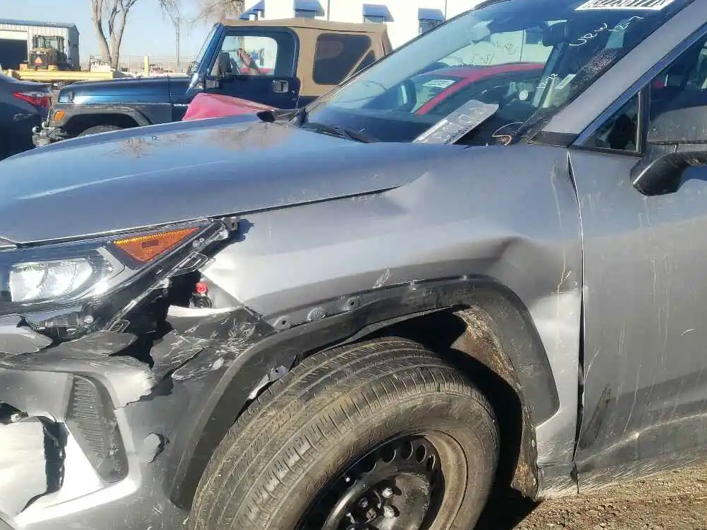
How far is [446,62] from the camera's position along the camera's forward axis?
10.2 ft

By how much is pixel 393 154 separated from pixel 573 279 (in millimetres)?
580

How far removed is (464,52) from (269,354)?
1.70 m

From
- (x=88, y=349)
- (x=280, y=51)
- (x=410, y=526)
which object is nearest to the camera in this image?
(x=88, y=349)

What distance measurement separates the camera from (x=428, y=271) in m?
2.00

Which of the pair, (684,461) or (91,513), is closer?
(91,513)

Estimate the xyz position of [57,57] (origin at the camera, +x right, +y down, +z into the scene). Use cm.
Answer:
(-1534, -1077, 4291)

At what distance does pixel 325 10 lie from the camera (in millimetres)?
34577

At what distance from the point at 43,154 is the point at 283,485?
4.76ft

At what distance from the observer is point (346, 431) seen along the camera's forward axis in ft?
6.33

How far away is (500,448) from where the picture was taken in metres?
2.32

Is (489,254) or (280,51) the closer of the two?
(489,254)

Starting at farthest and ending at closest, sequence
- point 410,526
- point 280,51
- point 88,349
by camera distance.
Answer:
point 280,51 → point 410,526 → point 88,349

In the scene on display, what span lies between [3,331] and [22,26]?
5326cm

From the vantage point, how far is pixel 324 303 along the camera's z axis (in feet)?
6.29

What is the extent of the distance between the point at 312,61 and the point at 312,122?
18.8 ft

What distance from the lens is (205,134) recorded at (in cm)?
279

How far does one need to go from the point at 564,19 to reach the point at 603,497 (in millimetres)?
1731

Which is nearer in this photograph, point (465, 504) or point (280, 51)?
point (465, 504)

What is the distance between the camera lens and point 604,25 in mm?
2578

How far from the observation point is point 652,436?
2405 mm

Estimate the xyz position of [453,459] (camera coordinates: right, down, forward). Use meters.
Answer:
(0.27, 0.53, 2.22)

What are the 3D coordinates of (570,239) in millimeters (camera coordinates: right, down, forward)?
(570, -68, 2116)
